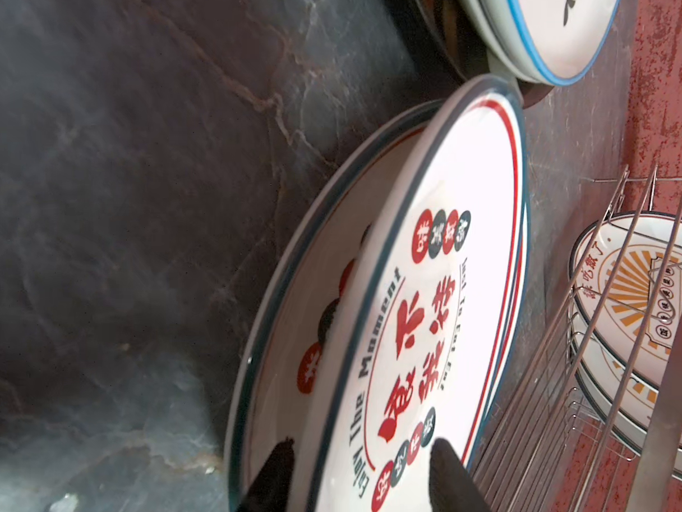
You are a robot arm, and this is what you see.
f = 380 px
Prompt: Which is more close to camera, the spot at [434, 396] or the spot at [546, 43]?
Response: The spot at [546, 43]

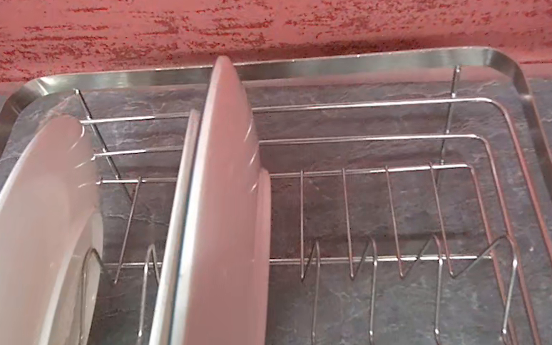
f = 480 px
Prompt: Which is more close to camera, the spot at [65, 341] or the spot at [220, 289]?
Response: The spot at [220, 289]

